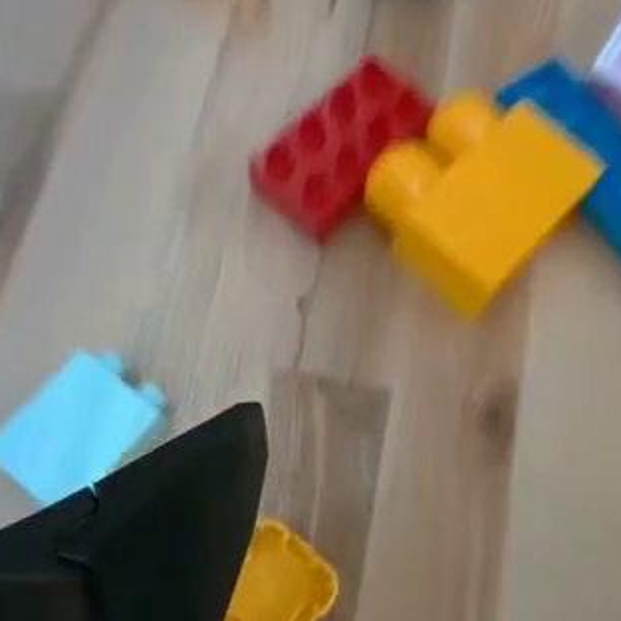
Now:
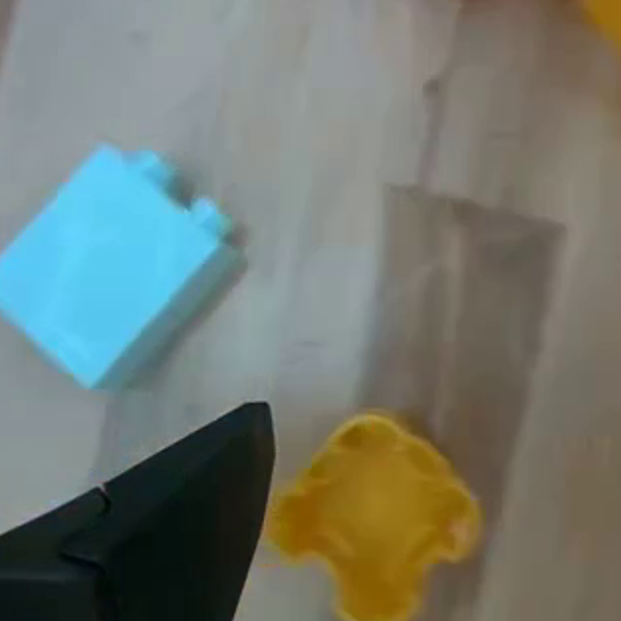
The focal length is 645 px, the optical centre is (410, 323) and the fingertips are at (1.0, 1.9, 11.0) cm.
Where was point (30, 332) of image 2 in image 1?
[22, 480]
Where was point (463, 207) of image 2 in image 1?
[323, 382]
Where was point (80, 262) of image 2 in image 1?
[62, 430]
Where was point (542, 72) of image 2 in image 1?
[371, 292]
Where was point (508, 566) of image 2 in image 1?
out of view
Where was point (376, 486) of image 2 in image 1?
[271, 572]
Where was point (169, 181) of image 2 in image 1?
[124, 373]
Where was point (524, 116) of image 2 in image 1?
[362, 320]
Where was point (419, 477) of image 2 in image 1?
[300, 565]
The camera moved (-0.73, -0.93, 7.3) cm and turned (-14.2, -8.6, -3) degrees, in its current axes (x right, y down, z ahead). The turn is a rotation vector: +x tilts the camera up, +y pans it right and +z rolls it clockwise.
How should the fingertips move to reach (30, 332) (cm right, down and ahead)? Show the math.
Match in image 1: (22, 480)
Lens distortion: small
Corrected for the turn = (22, 480) rotated by (14.2, 8.6, 3) degrees = (148, 296)
Parallax in x = 148 − 30 = 118 px
Pixels from centre = 148 − 410 = -262 px
Depth = (focal length × move right − pixels from centre × move ahead) / parallax = (645 × (-0.73) − (-262) × 7.3) / 118 = (-470.85 − (-1912.6)) / 118 = 1441.75 / 118 = 12.2 cm
Right of the camera = (x − centre x) × depth / focal length = (30 − 410) × 12.2 / 645 = -7.2 cm
Down from the camera = (y − centre y) × depth / focal length = (332 − 323) × 12.2 / 645 = 0.2 cm
From the fingertips = (right, down, depth) − fingertips = (-7.2, 0.2, 12.2) − (1.0, 1.9, 11.0) = (-8.2, -1.7, 1.2) cm
Would the fingertips close on that exact spot? no
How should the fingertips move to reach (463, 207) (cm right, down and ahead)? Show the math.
Match in image 1: (323, 382)
Lens distortion: small
Corrected for the turn = (323, 382) rotated by (14.2, 8.6, 3) degrees = (422, 219)
Parallax in x = 422 − 463 = -41 px
Pixels from centre = 422 − 410 = 12 px
Depth = (focal length × move right − pixels from centre × move ahead) / parallax = (645 × (-0.73) − 12 × 7.3) / (-41) = (-470.85 − 87.6) / (-41) = -558.45 / (-41) = 13.6 cm
Right of the camera = (x − centre x) × depth / focal length = (463 − 410) × 13.6 / 645 = 1.1 cm
Down from the camera = (y − centre y) × depth / focal length = (207 − 323) × 13.6 / 645 = -2.4 cm
From the fingertips = (right, down, depth) − fingertips = (1.1, -2.4, 13.6) − (1.0, 1.9, 11.0) = (0.1, -4.3, 2.6) cm
Would the fingertips close on that exact spot? no
